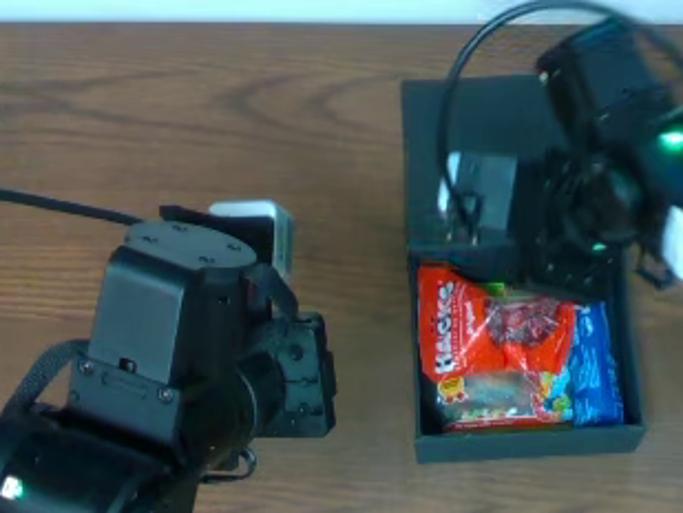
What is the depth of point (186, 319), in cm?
42.9
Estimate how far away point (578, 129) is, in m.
0.611
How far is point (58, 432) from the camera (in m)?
0.410
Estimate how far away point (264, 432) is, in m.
0.569
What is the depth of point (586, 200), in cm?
63.5
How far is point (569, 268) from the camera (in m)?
0.698
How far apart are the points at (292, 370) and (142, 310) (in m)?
0.140
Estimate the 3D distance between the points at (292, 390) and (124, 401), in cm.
13.0
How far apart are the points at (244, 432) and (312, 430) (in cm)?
5.2
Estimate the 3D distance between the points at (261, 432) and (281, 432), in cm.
1.2
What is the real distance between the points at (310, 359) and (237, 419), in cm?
6.0
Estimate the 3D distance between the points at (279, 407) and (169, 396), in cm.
13.2
